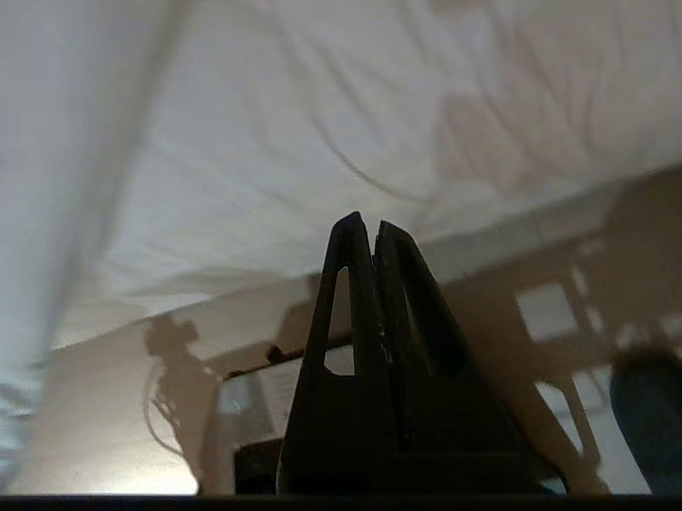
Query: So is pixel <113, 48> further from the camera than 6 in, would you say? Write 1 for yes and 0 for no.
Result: 1
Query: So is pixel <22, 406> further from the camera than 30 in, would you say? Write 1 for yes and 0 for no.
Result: 0
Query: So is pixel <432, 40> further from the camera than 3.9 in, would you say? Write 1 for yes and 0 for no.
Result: 1
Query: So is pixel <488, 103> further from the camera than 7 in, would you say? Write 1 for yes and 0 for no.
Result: 1
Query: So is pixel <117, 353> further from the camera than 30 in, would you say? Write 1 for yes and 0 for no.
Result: 1
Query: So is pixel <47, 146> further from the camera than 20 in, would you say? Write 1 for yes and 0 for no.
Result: 0
